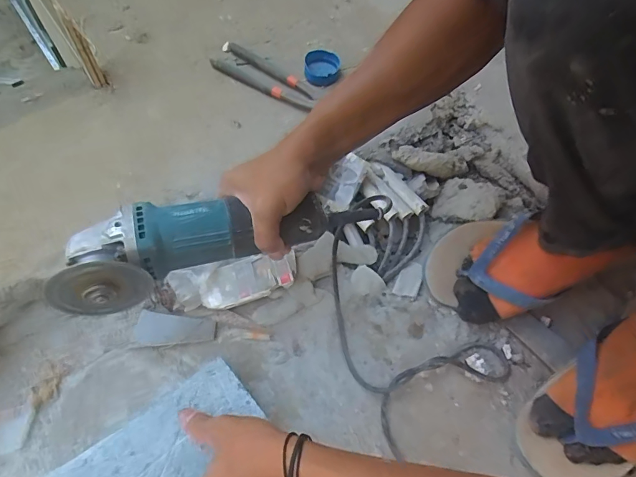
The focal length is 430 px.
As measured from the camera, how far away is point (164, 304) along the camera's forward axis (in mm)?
553

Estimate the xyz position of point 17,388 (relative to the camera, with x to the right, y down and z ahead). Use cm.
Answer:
(-34.6, 17.2, 49.8)

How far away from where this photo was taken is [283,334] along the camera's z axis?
54.6 cm

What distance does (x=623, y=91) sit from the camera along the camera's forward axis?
231mm

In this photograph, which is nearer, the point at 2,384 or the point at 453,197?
the point at 2,384

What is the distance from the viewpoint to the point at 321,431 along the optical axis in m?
0.506

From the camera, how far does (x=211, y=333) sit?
1.787ft

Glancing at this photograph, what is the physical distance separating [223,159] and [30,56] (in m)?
1.641

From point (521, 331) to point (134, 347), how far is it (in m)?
0.488

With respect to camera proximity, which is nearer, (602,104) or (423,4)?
(602,104)

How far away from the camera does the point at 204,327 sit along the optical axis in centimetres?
54.7

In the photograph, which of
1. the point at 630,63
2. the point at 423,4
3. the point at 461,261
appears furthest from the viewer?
the point at 461,261

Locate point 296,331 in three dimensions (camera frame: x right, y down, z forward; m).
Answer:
(-0.028, 0.118, 0.548)

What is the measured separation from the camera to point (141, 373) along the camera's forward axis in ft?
1.706

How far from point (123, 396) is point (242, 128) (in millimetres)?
380

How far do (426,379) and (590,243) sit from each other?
23.9 centimetres

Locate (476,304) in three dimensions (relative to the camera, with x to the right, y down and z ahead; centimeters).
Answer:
(19.7, 8.1, 53.6)

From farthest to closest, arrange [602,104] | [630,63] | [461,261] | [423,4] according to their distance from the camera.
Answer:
1. [461,261]
2. [423,4]
3. [602,104]
4. [630,63]

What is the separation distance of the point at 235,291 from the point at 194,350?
0.087 metres

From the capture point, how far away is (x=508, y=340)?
0.557 metres

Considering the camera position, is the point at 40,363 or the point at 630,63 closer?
the point at 630,63

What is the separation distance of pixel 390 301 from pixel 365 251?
7.7 centimetres

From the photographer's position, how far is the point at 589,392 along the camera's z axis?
46.9 cm
